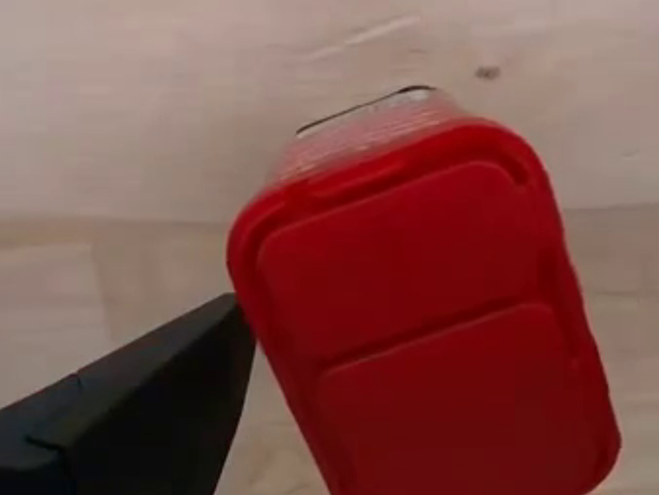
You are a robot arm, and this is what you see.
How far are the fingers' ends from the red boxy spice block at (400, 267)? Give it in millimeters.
27 mm
